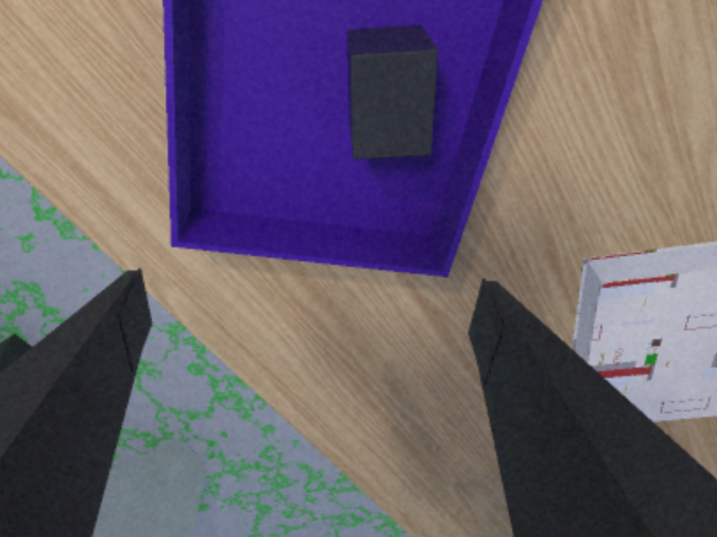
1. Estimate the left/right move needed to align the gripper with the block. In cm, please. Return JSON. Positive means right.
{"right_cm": 3.2}
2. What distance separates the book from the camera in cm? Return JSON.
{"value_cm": 33.1}
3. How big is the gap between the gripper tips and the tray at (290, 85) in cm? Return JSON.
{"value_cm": 17.9}
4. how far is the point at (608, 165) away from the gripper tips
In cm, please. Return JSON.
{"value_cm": 25.0}
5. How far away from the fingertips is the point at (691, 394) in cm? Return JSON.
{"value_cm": 36.7}
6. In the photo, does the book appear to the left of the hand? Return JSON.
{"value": false}
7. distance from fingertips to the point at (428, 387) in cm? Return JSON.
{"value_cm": 31.1}
